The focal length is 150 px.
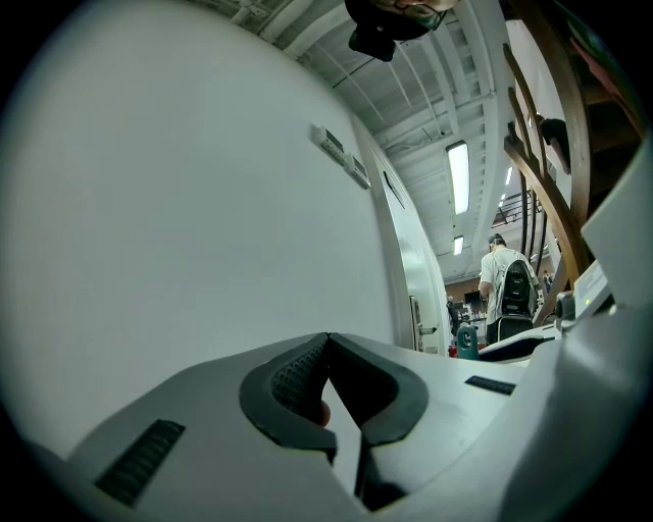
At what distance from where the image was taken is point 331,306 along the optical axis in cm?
19.1

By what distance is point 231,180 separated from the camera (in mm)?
129

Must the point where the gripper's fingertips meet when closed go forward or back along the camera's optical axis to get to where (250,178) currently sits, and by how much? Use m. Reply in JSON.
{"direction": "forward", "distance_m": 0.037}

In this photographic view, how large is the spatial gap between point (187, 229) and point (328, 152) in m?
0.33

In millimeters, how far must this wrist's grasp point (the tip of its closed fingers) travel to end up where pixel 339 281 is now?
109

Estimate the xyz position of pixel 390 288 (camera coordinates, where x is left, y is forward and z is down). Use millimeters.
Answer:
(-159, 365, 69)

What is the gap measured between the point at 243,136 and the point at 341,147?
28.1 cm

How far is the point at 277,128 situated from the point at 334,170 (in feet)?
0.47

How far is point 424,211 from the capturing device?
7.571 feet

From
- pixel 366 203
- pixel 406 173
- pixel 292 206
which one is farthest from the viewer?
pixel 406 173

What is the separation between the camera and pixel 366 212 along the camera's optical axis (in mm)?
377

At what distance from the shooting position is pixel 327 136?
302 millimetres

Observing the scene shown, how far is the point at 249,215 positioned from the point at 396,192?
101.2 cm

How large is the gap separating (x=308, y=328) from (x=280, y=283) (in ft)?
0.19

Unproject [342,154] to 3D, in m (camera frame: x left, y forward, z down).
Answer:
(-0.039, 0.335, -0.263)

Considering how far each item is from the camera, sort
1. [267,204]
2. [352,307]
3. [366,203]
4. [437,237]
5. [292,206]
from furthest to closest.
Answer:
[437,237], [366,203], [352,307], [292,206], [267,204]

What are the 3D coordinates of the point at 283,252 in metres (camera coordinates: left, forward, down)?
(0.045, 0.158, -0.009)

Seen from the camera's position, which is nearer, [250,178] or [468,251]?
[250,178]

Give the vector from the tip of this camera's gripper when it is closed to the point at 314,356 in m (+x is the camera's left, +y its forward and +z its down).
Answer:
(0.015, -0.025, 0.005)

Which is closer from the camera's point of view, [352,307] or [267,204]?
[267,204]

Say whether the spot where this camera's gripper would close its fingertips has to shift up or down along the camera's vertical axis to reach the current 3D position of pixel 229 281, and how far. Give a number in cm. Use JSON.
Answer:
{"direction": "up", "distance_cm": 3.6}

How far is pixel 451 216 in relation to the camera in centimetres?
235.2

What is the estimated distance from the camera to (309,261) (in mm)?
184

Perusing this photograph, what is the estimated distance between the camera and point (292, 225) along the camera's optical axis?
0.18m

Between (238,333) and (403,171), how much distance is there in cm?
219.2

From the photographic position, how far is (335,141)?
331 mm

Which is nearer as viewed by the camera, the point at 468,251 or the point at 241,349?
the point at 241,349
